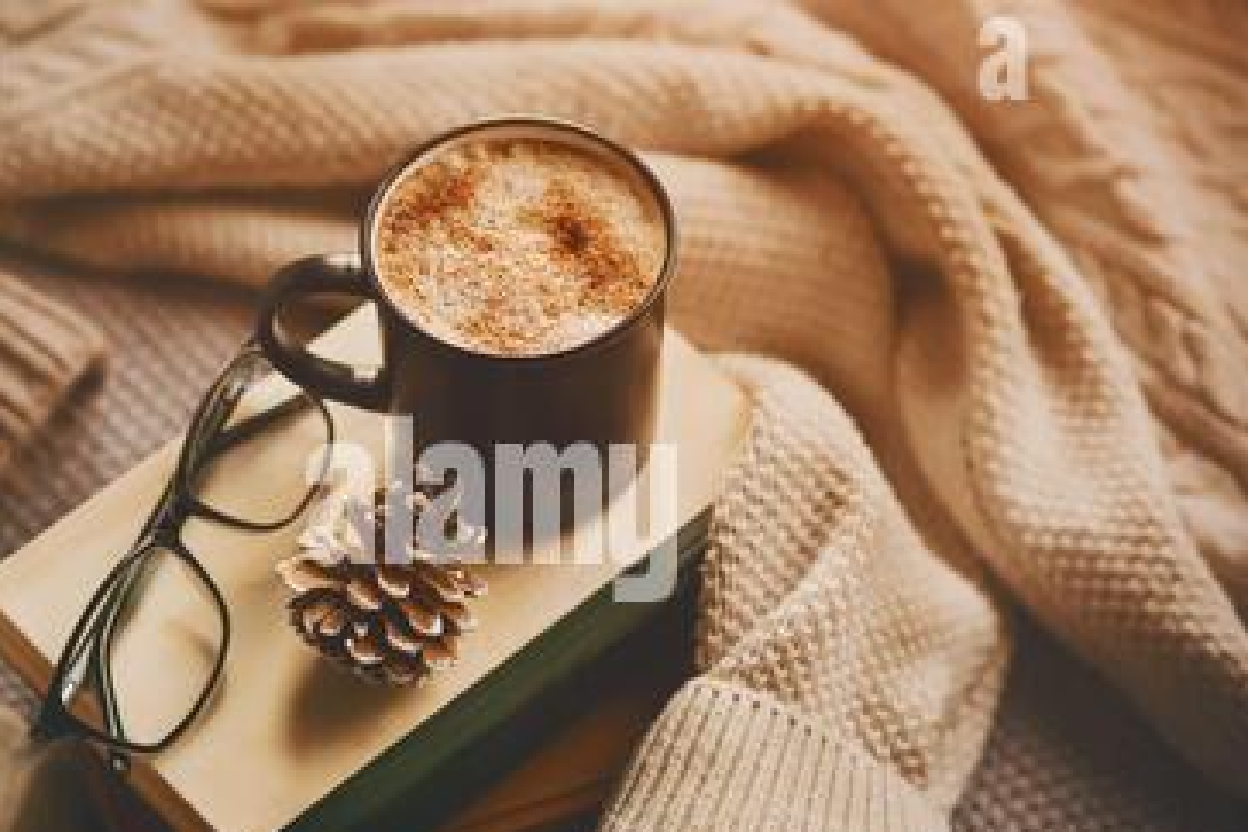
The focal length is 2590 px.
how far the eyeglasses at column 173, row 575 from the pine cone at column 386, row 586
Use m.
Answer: 0.066m.
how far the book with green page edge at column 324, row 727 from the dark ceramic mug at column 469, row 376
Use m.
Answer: 0.099m.
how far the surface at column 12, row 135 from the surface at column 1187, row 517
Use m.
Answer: 0.384m.
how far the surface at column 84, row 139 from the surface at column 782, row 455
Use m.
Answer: 0.252m.
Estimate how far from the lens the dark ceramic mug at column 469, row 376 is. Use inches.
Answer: 25.4in.
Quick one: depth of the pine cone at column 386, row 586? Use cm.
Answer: 66.2cm.
